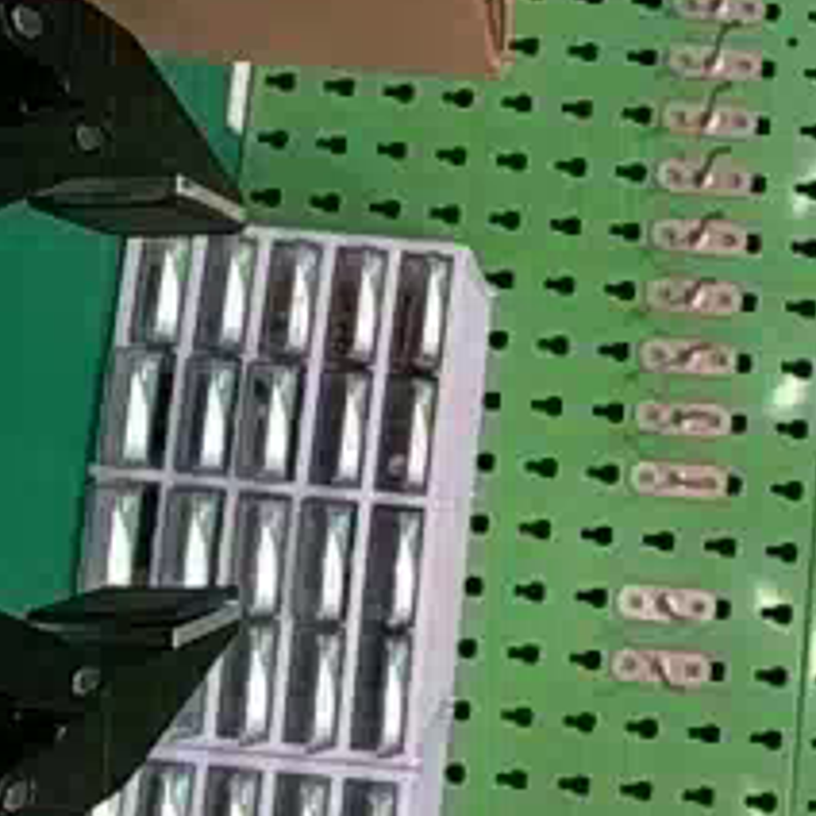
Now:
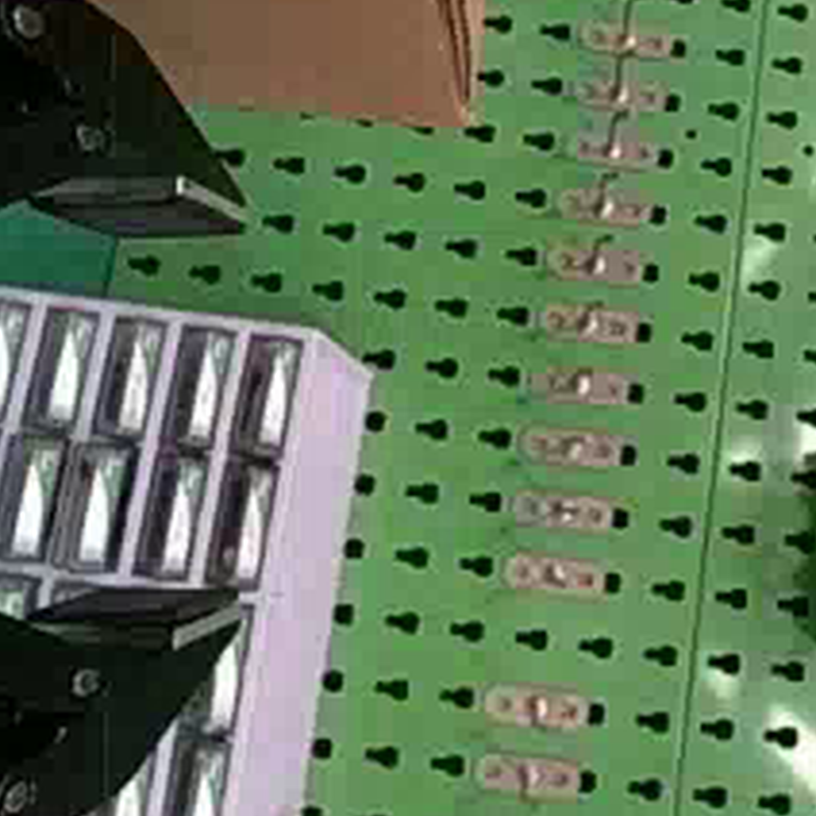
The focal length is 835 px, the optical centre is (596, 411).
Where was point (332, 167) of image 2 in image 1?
[441, 92]
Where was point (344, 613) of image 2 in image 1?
[481, 522]
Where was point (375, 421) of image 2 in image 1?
[498, 340]
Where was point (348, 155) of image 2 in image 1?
[455, 80]
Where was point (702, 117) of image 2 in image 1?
[802, 25]
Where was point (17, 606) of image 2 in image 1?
[206, 515]
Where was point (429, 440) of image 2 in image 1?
[551, 356]
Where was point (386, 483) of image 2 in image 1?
[512, 398]
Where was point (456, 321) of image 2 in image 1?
[570, 239]
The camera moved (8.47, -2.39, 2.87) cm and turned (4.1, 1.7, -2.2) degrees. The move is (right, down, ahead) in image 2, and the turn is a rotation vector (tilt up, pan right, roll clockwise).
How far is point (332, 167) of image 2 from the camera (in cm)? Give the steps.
Match in image 1: (441, 92)
Lens distortion: small
With the camera's turn undone = (441, 92) rotated by (-4.1, -1.7, 2.2) degrees = (430, 151)
Parallax in x = 430 - 332 = 98 px
Pixels from centre = 430 - 596 = -166 px
Depth = (focal length * move right - pixels from centre * move ahead) / parallax = (835 * 8.47 - (-166) * 2.87) / 98 = (7072.45 - (-476.42)) / 98 = 7548.87 / 98 = 77.0 cm
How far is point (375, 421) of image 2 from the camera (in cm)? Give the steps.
Match in image 1: (498, 340)
Lens distortion: small
With the camera's turn undone = (498, 340) rotated by (-4.1, -1.7, 2.2) degrees = (475, 396)
Parallax in x = 475 - 375 = 100 px
Pixels from centre = 475 - 596 = -121 px
Depth = (focal length * move right - pixels from centre * move ahead) / parallax = (835 * 8.47 - (-121) * 2.87) / 100 = (7072.45 - (-347.27)) / 100 = 7419.72 / 100 = 74.2 cm
